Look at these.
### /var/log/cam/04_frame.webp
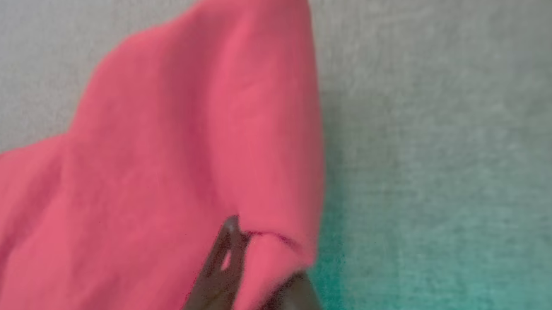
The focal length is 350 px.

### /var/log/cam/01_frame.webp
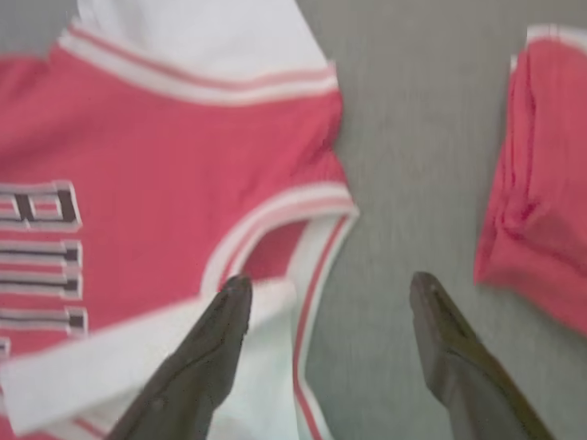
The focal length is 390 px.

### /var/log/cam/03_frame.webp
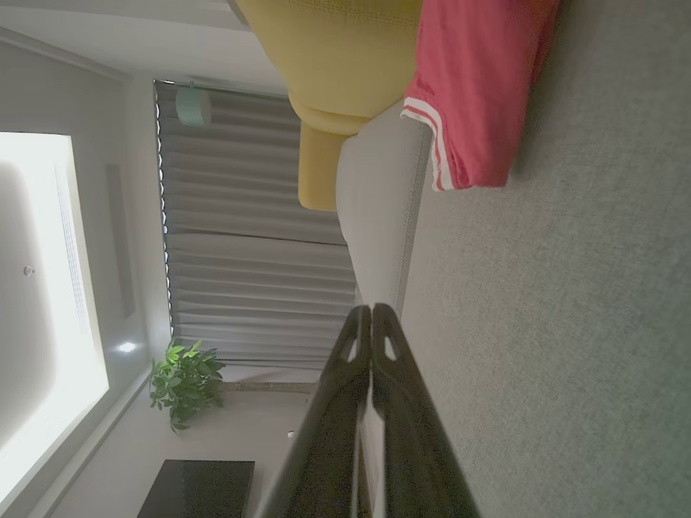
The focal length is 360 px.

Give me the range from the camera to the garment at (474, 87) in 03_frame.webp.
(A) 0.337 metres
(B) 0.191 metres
B
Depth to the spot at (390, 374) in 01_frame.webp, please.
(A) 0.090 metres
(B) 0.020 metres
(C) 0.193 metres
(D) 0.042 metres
C
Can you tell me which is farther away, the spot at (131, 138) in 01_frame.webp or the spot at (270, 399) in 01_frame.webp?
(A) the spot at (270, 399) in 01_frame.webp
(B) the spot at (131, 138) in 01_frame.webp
B
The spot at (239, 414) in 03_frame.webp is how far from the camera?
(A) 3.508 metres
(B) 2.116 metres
A
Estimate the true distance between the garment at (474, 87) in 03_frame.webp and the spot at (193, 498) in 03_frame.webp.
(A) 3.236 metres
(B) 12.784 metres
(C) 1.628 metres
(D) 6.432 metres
A
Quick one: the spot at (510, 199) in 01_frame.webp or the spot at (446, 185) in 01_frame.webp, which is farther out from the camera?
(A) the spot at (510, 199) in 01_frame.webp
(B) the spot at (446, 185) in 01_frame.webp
B
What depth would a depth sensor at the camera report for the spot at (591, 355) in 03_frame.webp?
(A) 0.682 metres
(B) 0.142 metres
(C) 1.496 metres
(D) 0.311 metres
B
